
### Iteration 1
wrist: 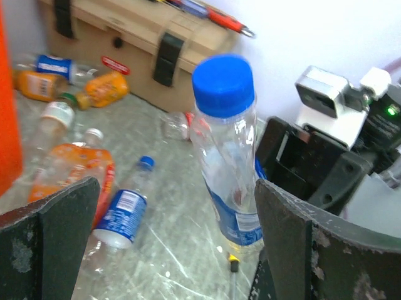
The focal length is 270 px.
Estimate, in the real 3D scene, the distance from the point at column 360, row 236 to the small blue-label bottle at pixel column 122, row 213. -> 38.1cm

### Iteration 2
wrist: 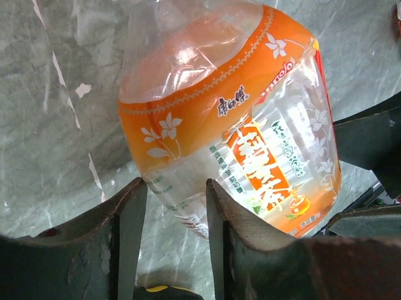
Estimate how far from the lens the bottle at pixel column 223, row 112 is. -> 12.3cm
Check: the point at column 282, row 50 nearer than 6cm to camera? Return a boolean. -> false
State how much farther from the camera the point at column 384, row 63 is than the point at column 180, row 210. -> 20.5cm

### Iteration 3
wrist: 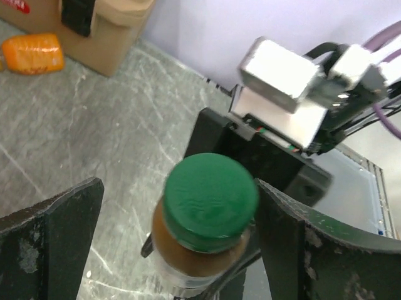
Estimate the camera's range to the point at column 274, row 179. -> 20.3cm
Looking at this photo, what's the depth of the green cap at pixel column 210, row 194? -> 11.0cm

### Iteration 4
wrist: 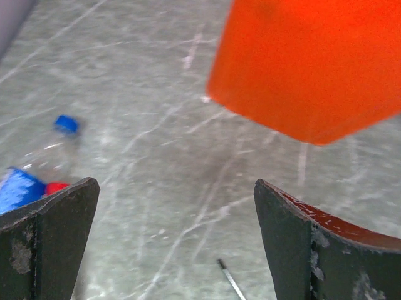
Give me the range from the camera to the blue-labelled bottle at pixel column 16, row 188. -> 29.9cm
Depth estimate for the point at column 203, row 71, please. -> 46.7cm

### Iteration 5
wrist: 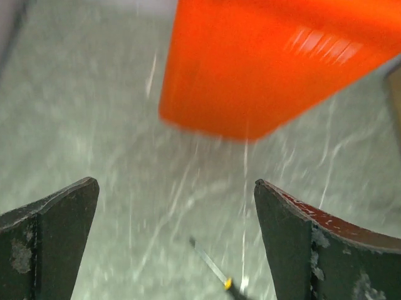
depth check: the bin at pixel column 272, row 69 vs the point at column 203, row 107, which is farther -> the point at column 203, row 107
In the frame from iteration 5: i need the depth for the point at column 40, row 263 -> 8.8cm
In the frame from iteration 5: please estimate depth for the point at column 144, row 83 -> 58.1cm
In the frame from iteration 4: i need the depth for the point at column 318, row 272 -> 7.9cm
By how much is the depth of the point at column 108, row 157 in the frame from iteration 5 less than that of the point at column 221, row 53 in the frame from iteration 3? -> 19.4cm
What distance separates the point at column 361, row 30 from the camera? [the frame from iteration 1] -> 62.5cm
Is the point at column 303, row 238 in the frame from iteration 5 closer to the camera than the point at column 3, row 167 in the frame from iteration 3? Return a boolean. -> true
